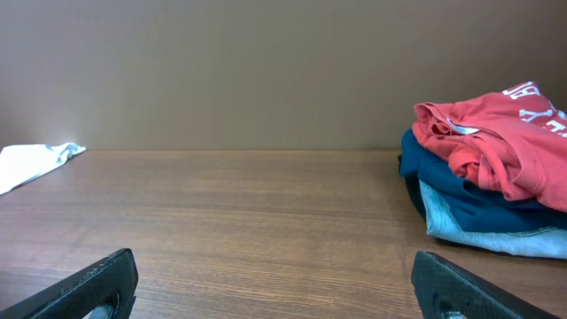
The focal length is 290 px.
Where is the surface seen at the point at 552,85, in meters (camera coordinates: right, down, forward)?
(0.474, -0.128, 0.497)

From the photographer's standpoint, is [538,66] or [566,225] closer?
[566,225]

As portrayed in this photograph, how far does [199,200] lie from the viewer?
0.480 meters

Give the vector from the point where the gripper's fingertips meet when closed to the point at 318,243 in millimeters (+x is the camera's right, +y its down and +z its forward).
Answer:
(48, 73, 273)

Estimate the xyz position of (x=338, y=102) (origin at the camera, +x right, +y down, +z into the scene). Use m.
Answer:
(0.115, -0.112, 0.572)

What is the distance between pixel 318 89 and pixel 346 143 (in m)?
0.133

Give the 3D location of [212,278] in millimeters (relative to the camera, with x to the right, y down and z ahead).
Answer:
(-79, 138, 329)

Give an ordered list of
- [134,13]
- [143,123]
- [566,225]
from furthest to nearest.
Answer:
[143,123] > [134,13] > [566,225]

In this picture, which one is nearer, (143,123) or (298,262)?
(298,262)

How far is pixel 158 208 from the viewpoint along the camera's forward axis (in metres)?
0.471

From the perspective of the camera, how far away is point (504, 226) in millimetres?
307

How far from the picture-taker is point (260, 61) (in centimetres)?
55.9

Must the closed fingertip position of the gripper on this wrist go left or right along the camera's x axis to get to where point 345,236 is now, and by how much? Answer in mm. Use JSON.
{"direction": "right", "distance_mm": 84}

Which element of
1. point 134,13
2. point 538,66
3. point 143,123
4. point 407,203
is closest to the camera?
point 407,203

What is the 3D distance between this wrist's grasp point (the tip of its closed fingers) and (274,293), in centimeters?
23.6

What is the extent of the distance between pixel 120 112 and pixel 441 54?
683mm

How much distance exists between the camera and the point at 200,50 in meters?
0.569

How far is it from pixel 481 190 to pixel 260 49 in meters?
0.427

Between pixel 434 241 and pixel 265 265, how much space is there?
8.25 inches

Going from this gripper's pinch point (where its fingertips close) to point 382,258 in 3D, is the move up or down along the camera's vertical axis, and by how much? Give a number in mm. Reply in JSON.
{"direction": "down", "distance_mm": 82}

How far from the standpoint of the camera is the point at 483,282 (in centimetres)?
7.0

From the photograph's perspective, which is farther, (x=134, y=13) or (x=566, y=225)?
(x=134, y=13)

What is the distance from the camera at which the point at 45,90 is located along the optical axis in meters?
0.678

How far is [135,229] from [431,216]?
0.409 m

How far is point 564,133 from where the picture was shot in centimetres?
36.1

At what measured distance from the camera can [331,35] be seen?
515mm

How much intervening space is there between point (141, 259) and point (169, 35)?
1.393ft
